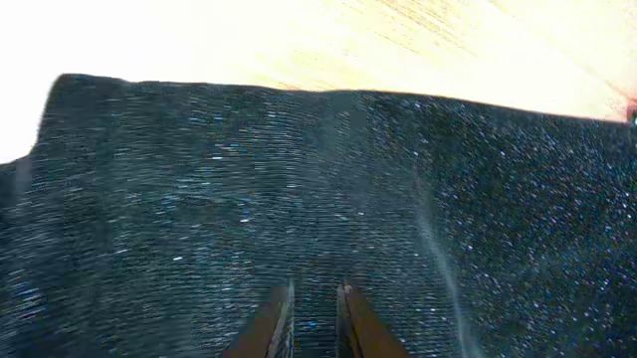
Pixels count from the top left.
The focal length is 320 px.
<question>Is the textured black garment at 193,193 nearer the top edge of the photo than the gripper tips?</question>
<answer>Yes.</answer>
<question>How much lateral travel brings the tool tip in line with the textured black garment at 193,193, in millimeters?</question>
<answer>Left: 86 mm.</answer>
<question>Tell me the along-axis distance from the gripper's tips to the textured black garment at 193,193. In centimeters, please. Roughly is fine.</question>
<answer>12 cm.</answer>
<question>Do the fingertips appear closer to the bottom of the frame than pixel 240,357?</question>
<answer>No.</answer>
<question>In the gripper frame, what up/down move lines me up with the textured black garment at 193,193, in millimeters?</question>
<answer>Down: 33 mm.</answer>
